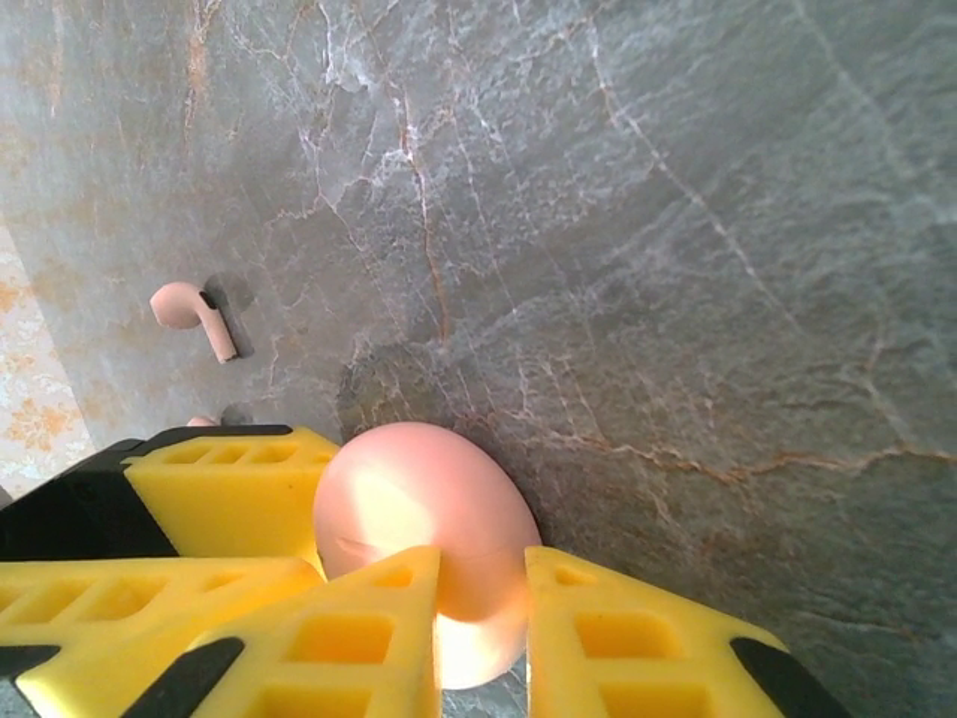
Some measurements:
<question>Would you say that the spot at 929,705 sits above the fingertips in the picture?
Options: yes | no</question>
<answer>no</answer>
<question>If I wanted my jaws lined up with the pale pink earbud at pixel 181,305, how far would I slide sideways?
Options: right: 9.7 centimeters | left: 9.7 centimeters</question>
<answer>left: 9.7 centimeters</answer>
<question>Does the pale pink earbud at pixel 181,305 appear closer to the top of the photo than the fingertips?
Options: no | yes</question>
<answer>yes</answer>
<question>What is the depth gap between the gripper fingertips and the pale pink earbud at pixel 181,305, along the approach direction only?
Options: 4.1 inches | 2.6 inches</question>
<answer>4.1 inches</answer>
